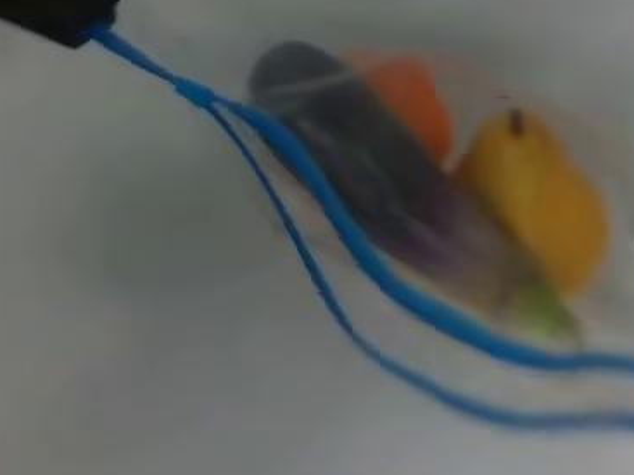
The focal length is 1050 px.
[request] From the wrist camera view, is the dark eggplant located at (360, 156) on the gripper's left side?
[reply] no
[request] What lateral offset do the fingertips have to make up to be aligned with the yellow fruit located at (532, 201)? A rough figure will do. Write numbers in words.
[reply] right: four inches
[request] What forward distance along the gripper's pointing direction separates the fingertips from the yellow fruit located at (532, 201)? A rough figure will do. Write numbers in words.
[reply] twelve inches
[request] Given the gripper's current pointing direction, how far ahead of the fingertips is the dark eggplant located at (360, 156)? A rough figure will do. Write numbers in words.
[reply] thirteen inches
